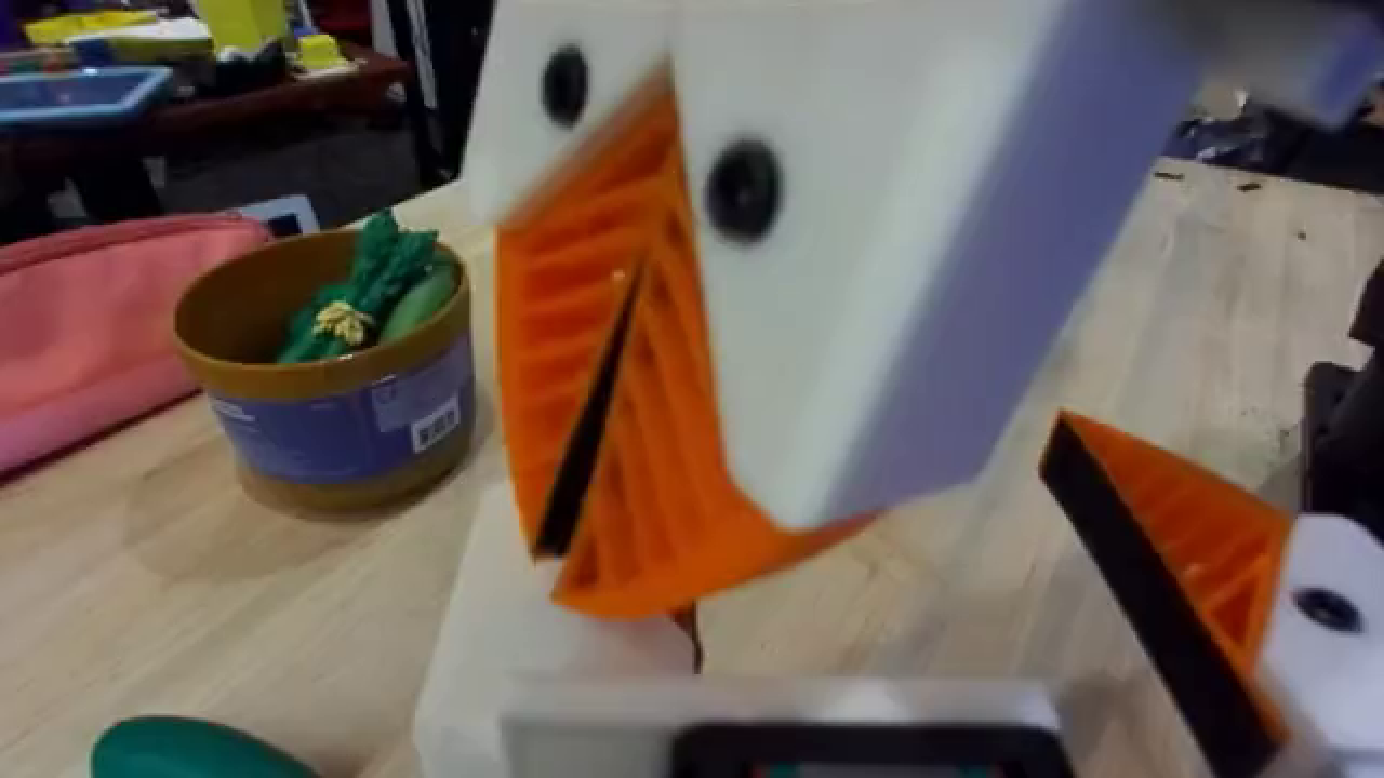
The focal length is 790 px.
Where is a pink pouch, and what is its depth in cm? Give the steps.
Location: (94, 282)
Opposite edges: (115, 226), (144, 411)
Span in pixels = √((144 - 115)² + (411 - 226)²) = 187 px
Actual span ≈ 10.9 cm
Distance = focal length · actual span / span in pixels = 790 · 10.9 / 187 = 46.0 cm
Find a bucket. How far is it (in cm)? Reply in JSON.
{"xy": [349, 424], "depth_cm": 35.8}
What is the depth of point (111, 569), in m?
0.371
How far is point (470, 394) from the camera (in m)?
0.419
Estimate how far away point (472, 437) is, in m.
0.451
